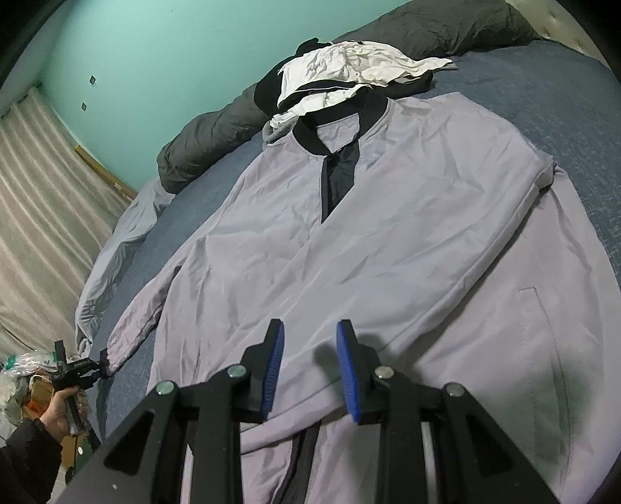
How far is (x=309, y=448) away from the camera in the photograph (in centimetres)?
12.1

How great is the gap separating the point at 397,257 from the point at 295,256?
0.105 metres

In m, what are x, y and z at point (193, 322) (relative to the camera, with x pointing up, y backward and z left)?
(-0.070, -0.265, 0.144)

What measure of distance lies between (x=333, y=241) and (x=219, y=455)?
19.4 cm

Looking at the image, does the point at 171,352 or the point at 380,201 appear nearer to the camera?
the point at 380,201

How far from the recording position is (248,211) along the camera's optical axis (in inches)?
13.74

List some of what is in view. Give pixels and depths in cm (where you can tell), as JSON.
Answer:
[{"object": "curtain", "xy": [39, 193]}, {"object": "light grey jacket", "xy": [388, 232], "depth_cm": 18.8}]

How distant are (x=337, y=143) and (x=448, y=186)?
251mm

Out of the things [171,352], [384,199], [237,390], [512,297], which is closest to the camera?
[237,390]

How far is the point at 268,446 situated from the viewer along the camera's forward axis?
0.136 meters

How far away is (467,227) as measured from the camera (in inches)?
5.69

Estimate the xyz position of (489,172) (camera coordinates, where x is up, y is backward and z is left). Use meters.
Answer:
(0.080, -0.150, -0.154)

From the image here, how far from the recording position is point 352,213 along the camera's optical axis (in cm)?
21.9

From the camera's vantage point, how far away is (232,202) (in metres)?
0.389

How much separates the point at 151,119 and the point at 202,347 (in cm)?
151.6

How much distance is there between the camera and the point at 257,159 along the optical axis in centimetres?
42.1

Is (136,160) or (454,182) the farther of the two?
(136,160)

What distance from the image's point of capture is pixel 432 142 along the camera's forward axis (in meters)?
0.214
